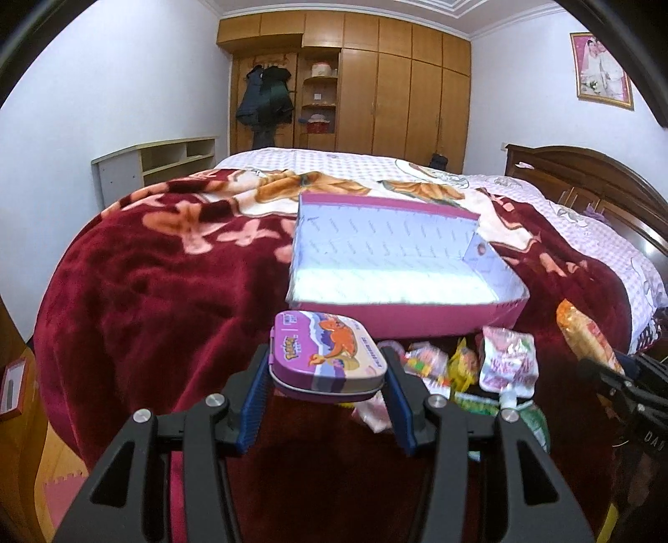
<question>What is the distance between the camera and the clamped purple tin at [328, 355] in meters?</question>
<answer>0.100 meters</answer>
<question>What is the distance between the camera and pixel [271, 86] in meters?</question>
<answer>2.437 meters</answer>
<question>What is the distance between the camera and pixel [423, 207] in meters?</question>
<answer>0.326 meters</answer>
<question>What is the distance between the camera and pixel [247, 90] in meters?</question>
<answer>2.502 meters</answer>
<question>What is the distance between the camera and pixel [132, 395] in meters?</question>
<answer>0.173 meters</answer>
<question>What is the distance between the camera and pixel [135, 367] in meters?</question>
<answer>0.185 meters</answer>
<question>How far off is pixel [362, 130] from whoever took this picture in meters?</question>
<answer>2.478 meters</answer>
